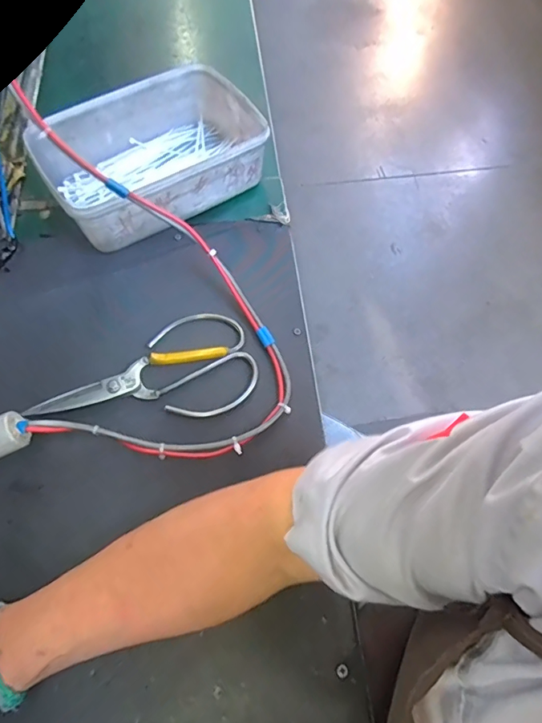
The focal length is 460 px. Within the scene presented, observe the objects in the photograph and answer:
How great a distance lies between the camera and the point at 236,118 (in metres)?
0.530

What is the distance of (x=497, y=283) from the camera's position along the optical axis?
1374mm

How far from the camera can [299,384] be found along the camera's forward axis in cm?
41.6

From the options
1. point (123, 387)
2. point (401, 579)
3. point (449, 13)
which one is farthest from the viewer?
point (449, 13)

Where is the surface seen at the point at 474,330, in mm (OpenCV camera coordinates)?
(567, -86, 1290)

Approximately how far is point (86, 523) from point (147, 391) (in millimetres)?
117

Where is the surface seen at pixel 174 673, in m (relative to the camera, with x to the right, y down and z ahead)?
(-0.067, 0.216, 0.319)

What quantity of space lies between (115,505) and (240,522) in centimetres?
13.9

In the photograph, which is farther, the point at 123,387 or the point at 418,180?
the point at 418,180

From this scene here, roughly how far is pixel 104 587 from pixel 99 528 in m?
0.081

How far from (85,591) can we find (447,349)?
1.165 meters

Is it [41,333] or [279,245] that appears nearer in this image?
[41,333]

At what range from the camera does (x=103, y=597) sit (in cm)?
28.8

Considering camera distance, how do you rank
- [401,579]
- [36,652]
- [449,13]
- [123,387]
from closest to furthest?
[401,579] < [36,652] < [123,387] < [449,13]

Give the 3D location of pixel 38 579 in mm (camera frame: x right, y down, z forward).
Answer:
(-170, 160, 338)

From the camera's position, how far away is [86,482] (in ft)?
1.274

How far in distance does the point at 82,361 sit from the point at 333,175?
1.477m

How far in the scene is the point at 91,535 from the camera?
36.2cm

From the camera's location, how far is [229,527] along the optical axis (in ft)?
0.965

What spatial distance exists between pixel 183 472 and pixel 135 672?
141mm

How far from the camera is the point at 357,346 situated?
1.259m

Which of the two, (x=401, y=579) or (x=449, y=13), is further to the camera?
(x=449, y=13)

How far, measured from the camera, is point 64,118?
1.609 ft
